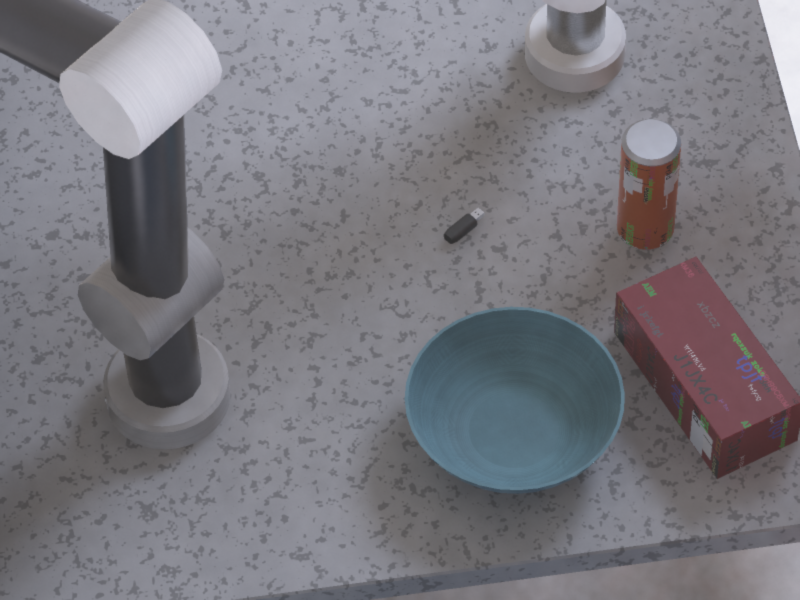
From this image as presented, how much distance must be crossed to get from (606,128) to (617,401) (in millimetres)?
346

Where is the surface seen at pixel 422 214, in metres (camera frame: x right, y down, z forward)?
(0.021, -0.079, 2.808)

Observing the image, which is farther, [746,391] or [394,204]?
[394,204]

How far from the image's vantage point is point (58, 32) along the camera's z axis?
232.3 cm

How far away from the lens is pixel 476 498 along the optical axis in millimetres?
2628

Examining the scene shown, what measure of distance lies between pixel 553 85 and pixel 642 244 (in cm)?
20.7

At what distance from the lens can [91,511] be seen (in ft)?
8.628

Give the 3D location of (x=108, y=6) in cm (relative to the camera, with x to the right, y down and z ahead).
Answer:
(-28.6, -28.8, 296.5)

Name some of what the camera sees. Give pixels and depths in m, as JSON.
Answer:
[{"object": "can", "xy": [648, 184], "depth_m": 2.692}, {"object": "bowl", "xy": [514, 399], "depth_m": 2.681}]

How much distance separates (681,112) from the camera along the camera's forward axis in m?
2.870

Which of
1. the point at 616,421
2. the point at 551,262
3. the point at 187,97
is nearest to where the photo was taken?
the point at 187,97

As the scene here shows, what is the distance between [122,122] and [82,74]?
0.153 ft

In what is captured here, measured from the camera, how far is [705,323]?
8.700ft

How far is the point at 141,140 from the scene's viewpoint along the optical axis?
2267mm

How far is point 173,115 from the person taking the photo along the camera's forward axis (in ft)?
7.501

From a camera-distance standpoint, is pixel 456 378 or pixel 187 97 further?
pixel 456 378

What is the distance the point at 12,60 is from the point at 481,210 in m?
0.493

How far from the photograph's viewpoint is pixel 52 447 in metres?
2.669
